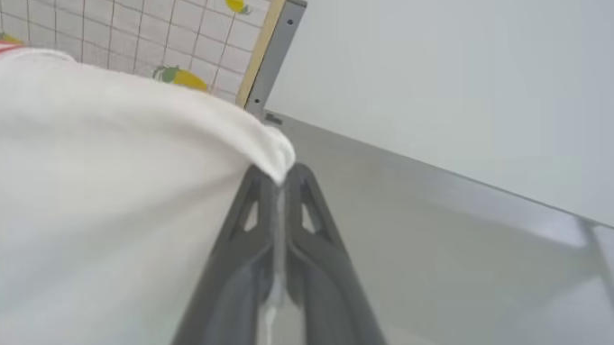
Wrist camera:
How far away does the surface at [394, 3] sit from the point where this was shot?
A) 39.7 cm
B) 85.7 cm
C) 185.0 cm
B) 85.7 cm
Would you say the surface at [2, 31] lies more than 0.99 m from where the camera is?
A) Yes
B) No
B) No
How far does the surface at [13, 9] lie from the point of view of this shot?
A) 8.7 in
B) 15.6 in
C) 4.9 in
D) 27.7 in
D) 27.7 in
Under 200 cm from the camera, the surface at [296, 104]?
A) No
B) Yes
B) Yes
